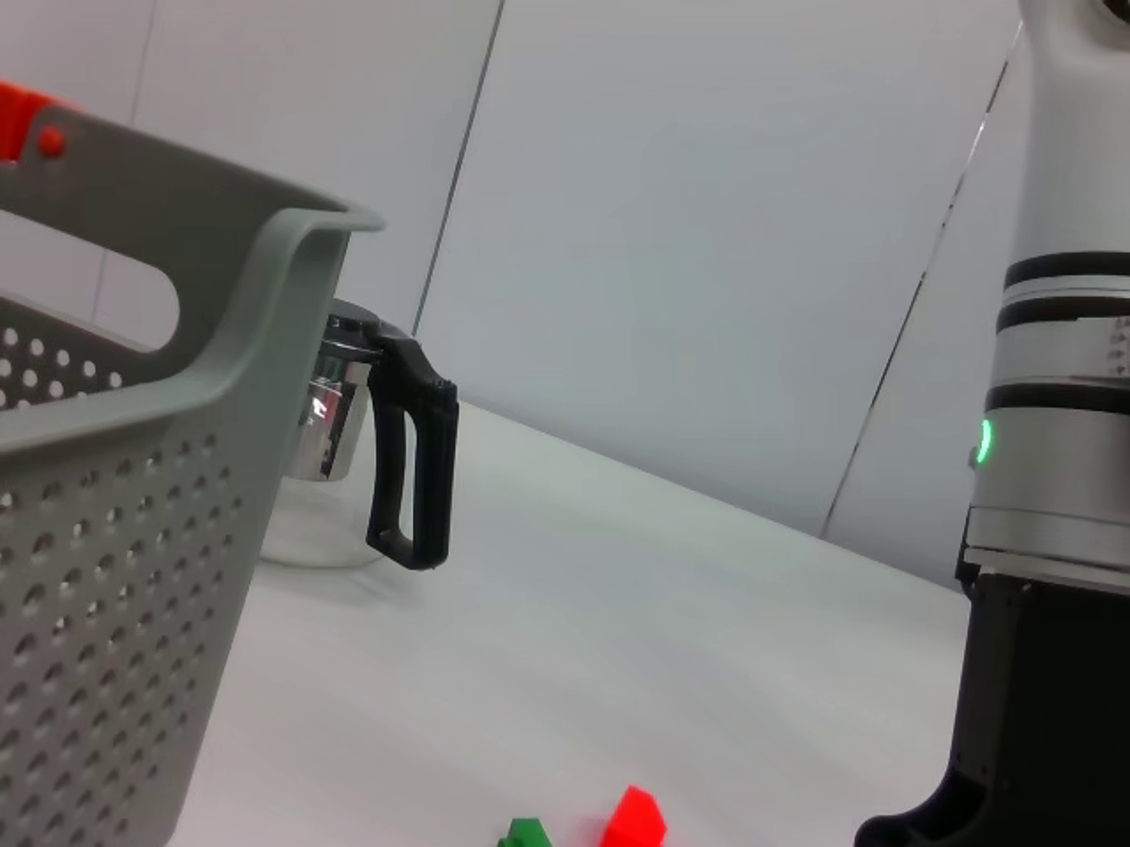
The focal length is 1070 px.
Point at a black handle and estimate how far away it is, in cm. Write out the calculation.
Location: (406, 383)
Edge pixels: (412, 339), (413, 568)
Size in the image = √((413 - 412)² + (568 - 339)²) = 229 px
Physical size ≈ 10.8 cm
Depth = focal length · physical size / size in the image = 1070 · 10.8 / 229 = 50.5 cm
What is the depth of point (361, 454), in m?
0.687
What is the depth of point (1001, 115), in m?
0.785
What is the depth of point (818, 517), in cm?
87.7
